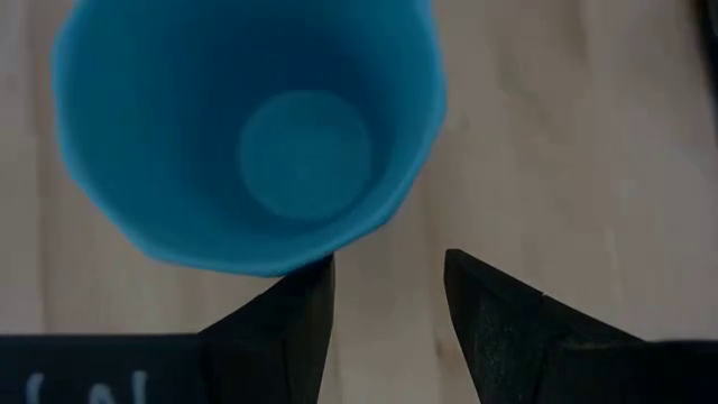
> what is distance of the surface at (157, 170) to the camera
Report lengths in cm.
That's 10.6 centimeters.
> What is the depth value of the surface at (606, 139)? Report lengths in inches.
Somewhere near 7.0 inches.
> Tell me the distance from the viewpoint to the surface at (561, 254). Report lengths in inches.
Roughly 6.9 inches from the viewpoint.
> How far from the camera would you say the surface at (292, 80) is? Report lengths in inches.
Its depth is about 5.7 inches.
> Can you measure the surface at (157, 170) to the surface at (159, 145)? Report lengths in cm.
Around 0.8 centimeters, point to point.
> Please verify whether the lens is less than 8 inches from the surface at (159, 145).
Yes.
